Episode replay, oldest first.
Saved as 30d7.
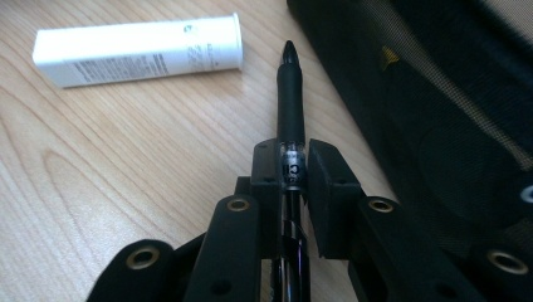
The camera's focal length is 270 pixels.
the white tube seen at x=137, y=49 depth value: 120 millimeters
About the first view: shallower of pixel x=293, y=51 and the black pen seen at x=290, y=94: the black pen seen at x=290, y=94
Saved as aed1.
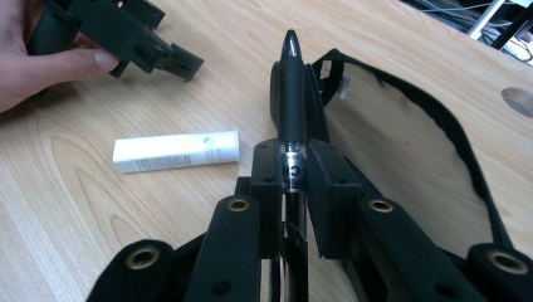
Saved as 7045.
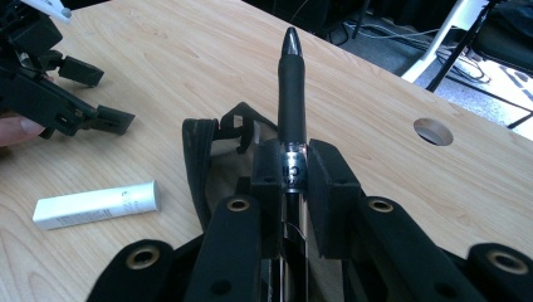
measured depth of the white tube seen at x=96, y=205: 215 millimeters
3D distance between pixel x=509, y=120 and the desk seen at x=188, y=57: 1683 millimeters
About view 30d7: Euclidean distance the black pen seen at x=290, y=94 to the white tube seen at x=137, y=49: 70 millimeters
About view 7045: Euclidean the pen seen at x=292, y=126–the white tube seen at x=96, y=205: 183 millimeters
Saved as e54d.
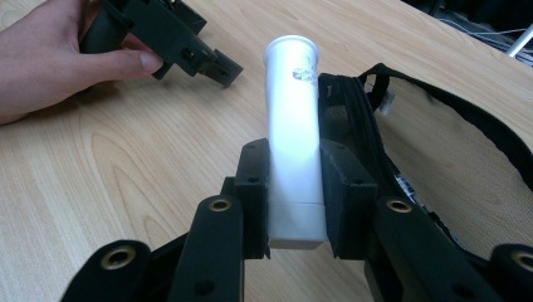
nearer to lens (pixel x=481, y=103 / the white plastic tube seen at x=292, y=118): the white plastic tube seen at x=292, y=118
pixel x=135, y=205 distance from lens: 187 millimeters
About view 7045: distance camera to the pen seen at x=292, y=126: 119 millimeters
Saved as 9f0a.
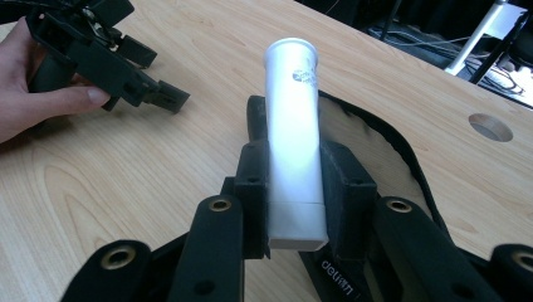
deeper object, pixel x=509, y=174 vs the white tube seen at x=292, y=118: pixel x=509, y=174
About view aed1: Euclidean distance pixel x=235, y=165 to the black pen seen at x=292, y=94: 105 millimeters
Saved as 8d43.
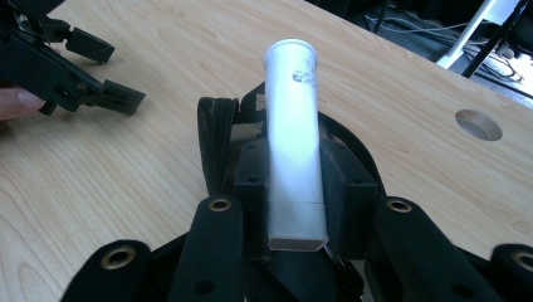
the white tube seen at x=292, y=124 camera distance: 112 millimeters
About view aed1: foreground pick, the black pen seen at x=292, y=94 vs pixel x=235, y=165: the black pen seen at x=292, y=94
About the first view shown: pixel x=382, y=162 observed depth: 125 millimeters
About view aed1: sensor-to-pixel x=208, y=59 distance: 288 millimeters
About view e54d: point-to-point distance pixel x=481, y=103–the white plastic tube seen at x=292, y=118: 295 millimeters
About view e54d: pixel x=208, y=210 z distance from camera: 70 millimeters
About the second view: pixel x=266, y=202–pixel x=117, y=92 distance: 228 millimeters
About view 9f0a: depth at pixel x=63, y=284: 176 millimeters
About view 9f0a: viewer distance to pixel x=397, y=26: 1945 millimeters
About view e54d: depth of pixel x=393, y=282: 65 millimeters
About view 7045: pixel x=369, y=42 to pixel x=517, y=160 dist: 1677 millimeters
